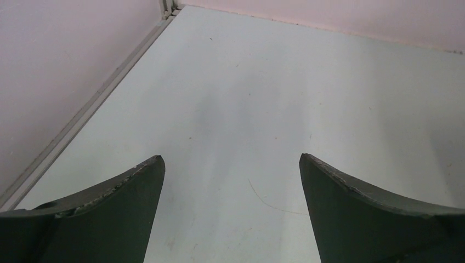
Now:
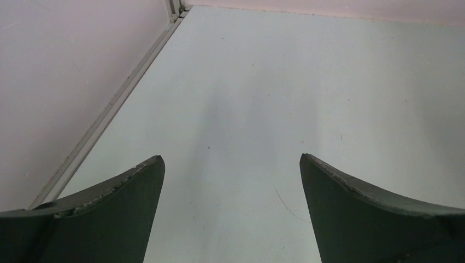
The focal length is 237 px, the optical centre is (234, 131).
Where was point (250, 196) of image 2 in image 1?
[226, 185]
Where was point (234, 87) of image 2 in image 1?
[218, 85]
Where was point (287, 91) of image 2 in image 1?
[267, 93]
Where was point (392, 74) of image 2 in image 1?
[362, 84]
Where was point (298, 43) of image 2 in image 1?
[281, 49]
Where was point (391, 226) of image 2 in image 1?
on the gripper
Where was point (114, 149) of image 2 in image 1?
[100, 136]
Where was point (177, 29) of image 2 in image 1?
[169, 27]
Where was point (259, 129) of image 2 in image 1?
[239, 125]
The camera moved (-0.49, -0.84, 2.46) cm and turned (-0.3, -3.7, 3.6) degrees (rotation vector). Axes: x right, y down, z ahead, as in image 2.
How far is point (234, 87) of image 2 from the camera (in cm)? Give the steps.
Same point in image 1: (218, 85)
Lens distortion: small
Without the rotation = (218, 85) rotated by (0.3, 3.7, -3.6) degrees = (230, 84)
Shift in x = 230 - 234 = -4 px, too small to triangulate
Depth ~ 35.4 cm
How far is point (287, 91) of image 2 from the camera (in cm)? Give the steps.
Same point in image 1: (267, 93)
Lens distortion: small
Without the rotation = (267, 93) rotated by (0.3, 3.7, -3.6) degrees = (280, 89)
Shift in x = 280 - 287 = -7 px, too small to triangulate
Depth ~ 34.4 cm
